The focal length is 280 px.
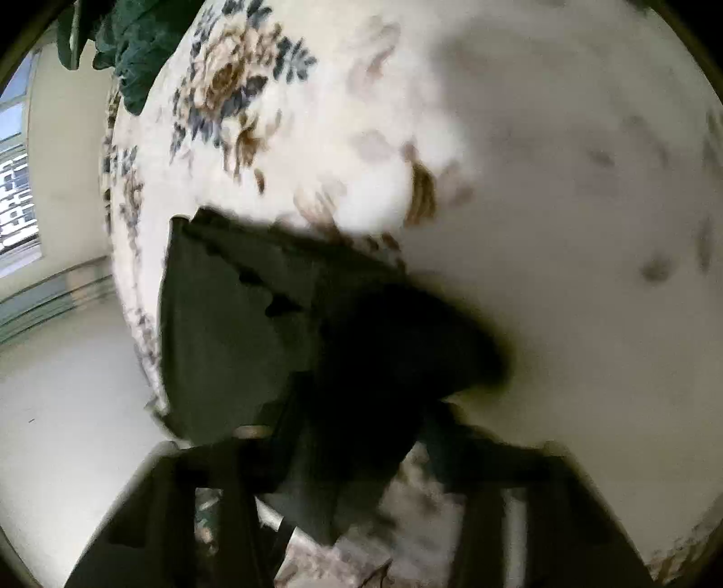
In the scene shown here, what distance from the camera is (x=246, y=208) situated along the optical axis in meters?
0.140

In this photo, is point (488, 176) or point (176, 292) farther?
point (176, 292)

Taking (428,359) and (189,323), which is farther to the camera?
(189,323)

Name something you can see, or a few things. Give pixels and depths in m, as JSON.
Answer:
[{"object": "garment", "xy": [235, 326], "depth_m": 0.159}]

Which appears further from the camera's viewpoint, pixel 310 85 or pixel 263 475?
pixel 310 85

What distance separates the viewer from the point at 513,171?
2.85 inches

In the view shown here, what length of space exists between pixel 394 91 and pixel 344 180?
4.3 cm

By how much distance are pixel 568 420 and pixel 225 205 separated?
0.696 ft

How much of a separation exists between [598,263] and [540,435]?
0.076 m

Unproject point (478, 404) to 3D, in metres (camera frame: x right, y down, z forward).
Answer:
(0.051, 0.044, 0.107)

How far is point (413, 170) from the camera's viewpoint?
9.0 cm

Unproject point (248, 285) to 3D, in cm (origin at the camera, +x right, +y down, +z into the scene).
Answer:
(-6.2, -0.9, 14.4)

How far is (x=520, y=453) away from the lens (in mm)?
58

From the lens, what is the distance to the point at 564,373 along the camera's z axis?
0.081 metres

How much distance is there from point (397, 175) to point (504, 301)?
59 millimetres

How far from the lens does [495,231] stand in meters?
0.083

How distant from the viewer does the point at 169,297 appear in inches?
8.38

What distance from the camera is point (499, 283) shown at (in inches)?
3.43
